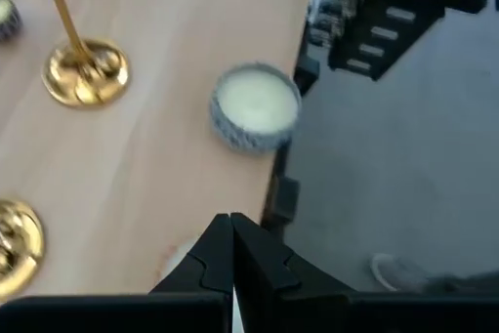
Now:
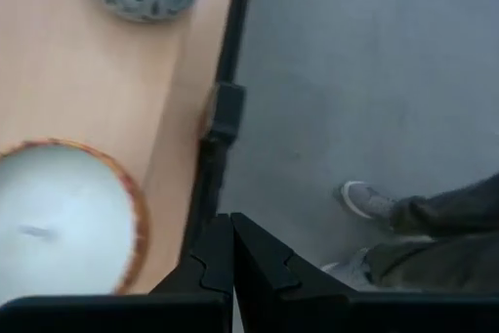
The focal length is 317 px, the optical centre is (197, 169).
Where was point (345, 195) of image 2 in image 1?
[373, 267]
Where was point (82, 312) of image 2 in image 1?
on the gripper
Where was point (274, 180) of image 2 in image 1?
[302, 247]
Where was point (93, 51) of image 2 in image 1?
[216, 171]
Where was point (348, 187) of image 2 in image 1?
[376, 259]
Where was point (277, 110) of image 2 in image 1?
[305, 180]
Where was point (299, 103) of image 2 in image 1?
[326, 174]
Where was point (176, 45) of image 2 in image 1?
[269, 169]
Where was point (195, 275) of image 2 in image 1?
on the gripper
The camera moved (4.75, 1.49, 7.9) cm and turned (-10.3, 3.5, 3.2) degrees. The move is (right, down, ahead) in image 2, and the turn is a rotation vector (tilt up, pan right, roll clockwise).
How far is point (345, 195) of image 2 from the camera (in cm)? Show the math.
Same point in image 1: (373, 267)
Lens distortion: small
Corrected for the turn = (373, 267) rotated by (10.3, -3.5, -3.2) degrees = (346, 197)
Disparity in y = 197 - 195 = 2 px, too small to triangulate
Estimated depth: about 117.5 cm
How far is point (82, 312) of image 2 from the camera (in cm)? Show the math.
Same point in image 1: it moves with the camera, so can't triangulate
Estimated depth: about 3.5 cm
